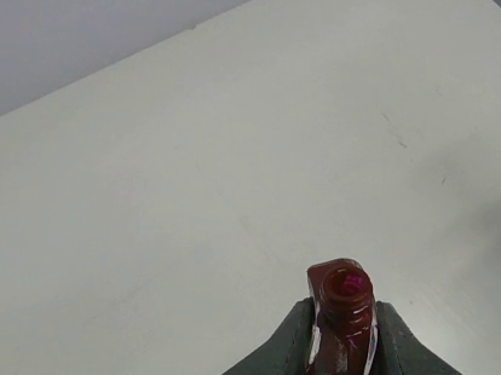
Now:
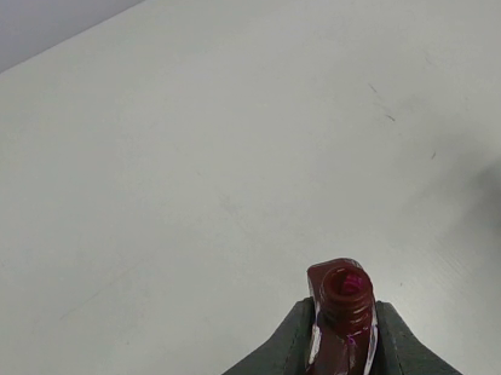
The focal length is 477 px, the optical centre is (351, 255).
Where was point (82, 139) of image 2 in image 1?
[112, 159]
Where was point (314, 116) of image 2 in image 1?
[329, 142]
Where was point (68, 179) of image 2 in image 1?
[97, 196]
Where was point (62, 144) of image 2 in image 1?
[93, 163]
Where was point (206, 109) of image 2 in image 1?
[228, 133]
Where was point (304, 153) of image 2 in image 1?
[320, 175]
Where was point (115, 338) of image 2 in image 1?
[133, 346]
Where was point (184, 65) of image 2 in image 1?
[209, 93]
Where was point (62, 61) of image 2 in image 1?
[97, 88]
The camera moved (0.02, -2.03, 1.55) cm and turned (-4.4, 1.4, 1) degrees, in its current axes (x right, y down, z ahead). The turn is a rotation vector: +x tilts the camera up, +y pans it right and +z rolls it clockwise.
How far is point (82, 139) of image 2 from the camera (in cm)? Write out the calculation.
Match in image 1: (112, 159)
Lens distortion: small
With the camera's turn undone = (112, 159) rotated by (4.4, -1.4, -1) degrees = (91, 123)
Parallax in y = 123 - 139 = -16 px
Pixels from centre = 123 - 255 = -132 px
Depth = (focal length * move down - pixels from centre * move ahead) / parallax = (477 * (-2.03) - (-132) * 1.55) / (-16) = (-968.31 - (-204.6)) / (-16) = -763.71 / (-16) = 47.7 cm
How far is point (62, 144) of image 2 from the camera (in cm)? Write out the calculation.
Match in image 1: (93, 163)
Lens distortion: small
With the camera's turn undone = (93, 163) rotated by (4.4, -1.4, -1) degrees = (71, 128)
Parallax in y = 128 - 144 = -16 px
Pixels from centre = 128 - 255 = -127 px
Depth = (focal length * move down - pixels from centre * move ahead) / parallax = (477 * (-2.03) - (-127) * 1.55) / (-16) = (-968.31 - (-196.85)) / (-16) = -771.46 / (-16) = 48.2 cm
